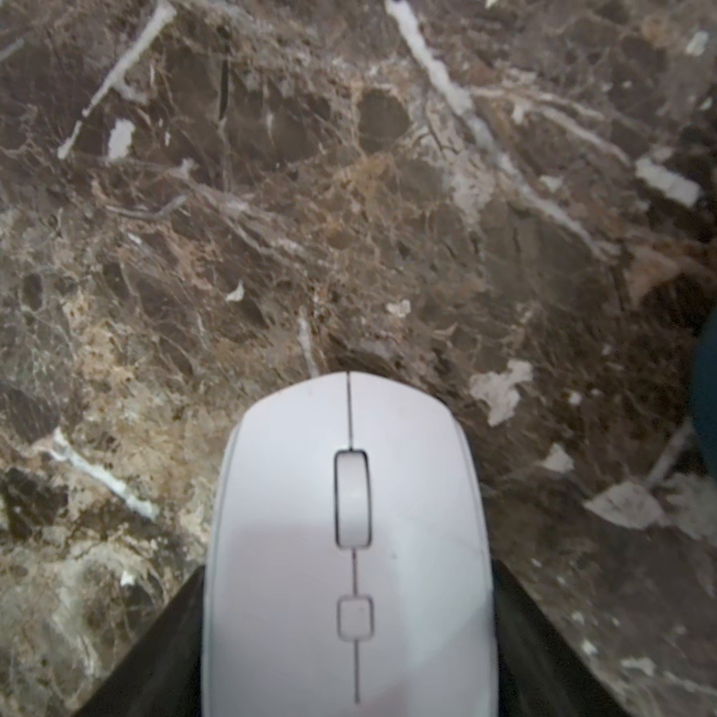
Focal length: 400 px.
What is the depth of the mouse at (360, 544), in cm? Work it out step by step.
Physical span ≈ 5.4 cm
Edge pixels: (210, 544), (488, 544)
Span in the image = 488 − 210 = 278 px
Depth = focal length × physical span ÷ span in the image = 400 × 5.4 ÷ 278 = 7.8 cm
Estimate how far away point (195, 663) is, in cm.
7.3
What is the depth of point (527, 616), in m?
0.07
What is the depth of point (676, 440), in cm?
11.1
